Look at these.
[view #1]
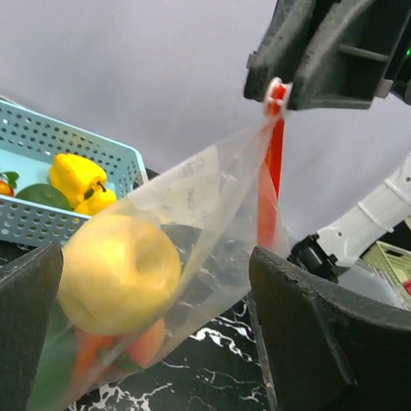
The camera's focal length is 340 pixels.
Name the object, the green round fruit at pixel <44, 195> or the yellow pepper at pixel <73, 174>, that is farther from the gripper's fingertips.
yellow pepper
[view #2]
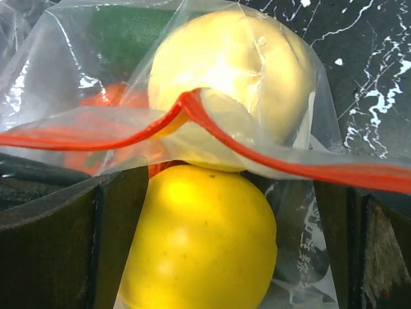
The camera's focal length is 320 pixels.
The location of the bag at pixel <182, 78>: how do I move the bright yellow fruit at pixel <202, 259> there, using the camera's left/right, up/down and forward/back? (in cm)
1.1 left, then 7.1 up, then 1.5 forward
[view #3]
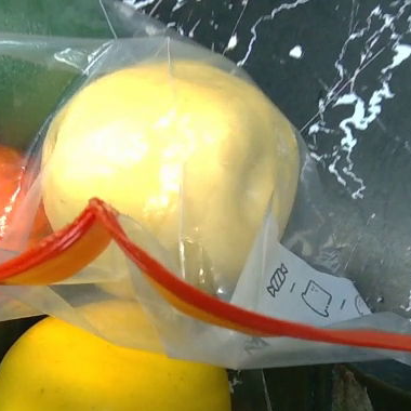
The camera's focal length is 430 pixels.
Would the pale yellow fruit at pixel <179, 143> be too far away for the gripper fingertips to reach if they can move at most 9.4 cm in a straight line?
No
